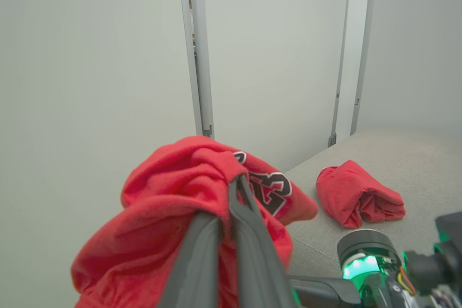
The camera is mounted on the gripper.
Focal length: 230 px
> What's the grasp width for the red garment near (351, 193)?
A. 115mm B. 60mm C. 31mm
A
